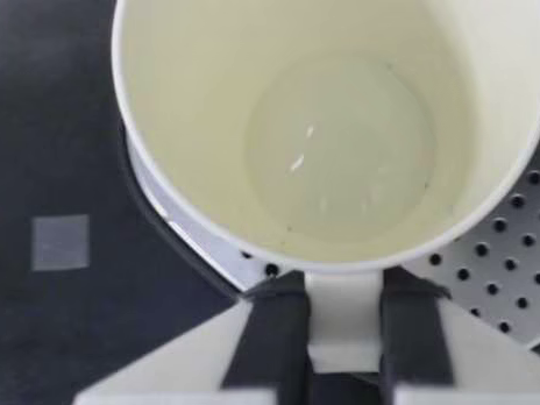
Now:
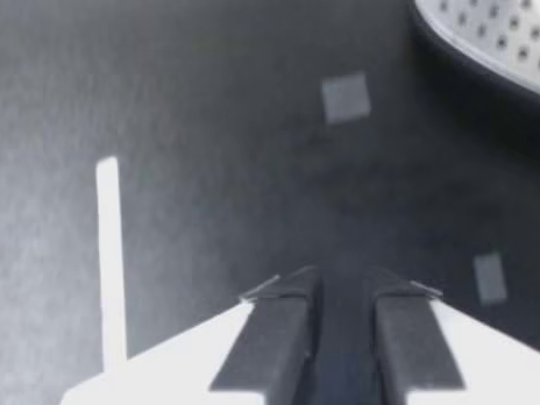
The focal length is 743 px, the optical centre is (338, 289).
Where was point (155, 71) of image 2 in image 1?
out of view
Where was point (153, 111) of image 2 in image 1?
out of view
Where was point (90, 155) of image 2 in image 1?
out of view
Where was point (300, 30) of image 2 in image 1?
[17, 146]
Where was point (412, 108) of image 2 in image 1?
[137, 271]
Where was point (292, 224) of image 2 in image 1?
out of view
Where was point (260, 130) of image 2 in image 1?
out of view
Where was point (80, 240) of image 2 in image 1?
out of view
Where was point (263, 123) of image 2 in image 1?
out of view
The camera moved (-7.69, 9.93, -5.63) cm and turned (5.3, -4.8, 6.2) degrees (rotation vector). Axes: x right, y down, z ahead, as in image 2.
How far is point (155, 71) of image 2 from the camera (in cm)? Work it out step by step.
Match in image 1: out of view, so can't triangulate
Depth by eye ≈ 33.0 cm
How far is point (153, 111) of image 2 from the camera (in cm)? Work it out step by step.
Match in image 1: out of view, so can't triangulate
Depth by eye ≈ 32.6 cm
